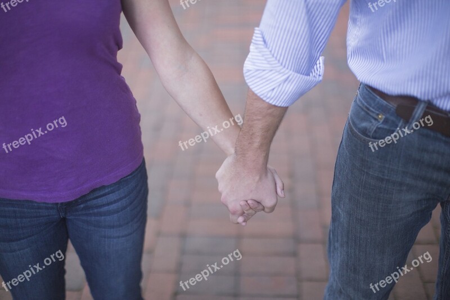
What would you say the width of the shirt cuff is? Answer in meters. Tell me briefly.
=> Just about 0.13 m.
Planning a pinch grasp on the jean pocket at (373, 120): how wide is it? Answer in meters. Tell me briefly.
=> roughly 0.11 m
Estimate how far from the lens the shirt cuff is. Answer in meters. Tell me briefly.
=> Looks like 1.44 m.
please estimate depth for the jean pocket at (373, 120)
Answer in meters. Tell me briefly.
=> Roughly 1.41 m from the viewpoint.
